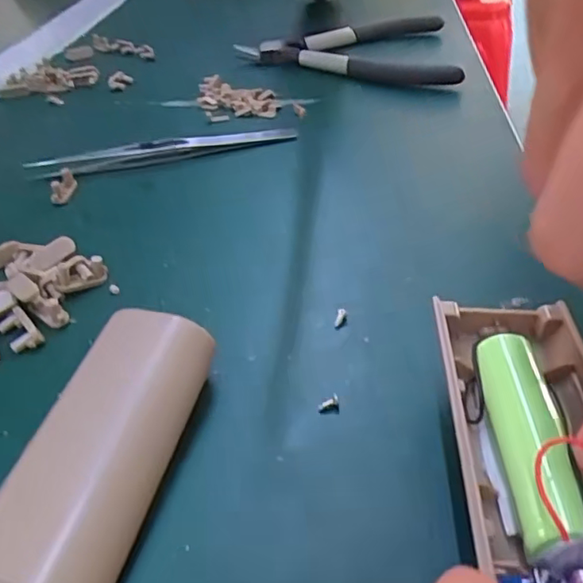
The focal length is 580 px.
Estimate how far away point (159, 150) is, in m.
0.278
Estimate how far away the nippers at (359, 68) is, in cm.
39.5
